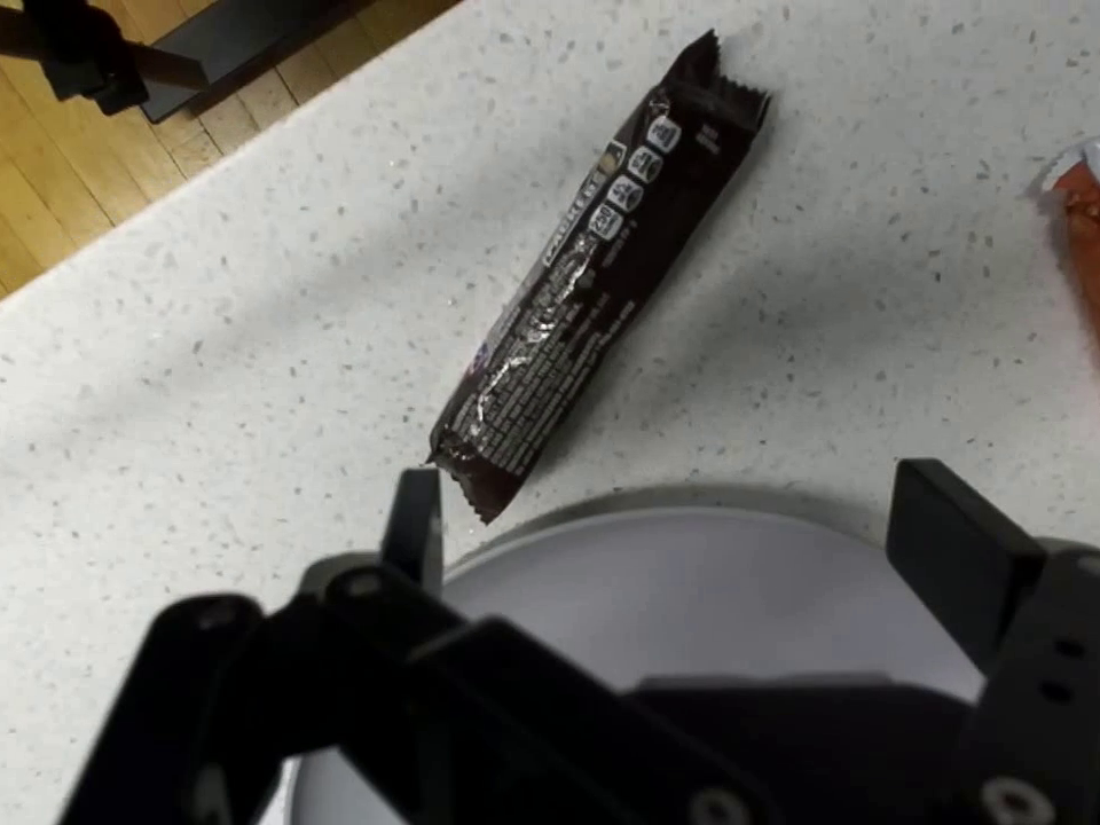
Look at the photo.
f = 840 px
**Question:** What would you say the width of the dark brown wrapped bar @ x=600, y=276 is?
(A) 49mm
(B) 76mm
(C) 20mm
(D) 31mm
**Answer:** D

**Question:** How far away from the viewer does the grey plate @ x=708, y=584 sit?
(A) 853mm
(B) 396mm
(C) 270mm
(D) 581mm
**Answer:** C

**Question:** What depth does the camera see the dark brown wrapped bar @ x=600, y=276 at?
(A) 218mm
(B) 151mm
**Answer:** A

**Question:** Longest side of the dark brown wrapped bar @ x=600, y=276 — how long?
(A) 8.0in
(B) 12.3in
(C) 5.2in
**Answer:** C

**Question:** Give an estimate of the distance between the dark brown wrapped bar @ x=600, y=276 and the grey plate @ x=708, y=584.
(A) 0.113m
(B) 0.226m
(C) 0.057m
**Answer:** A

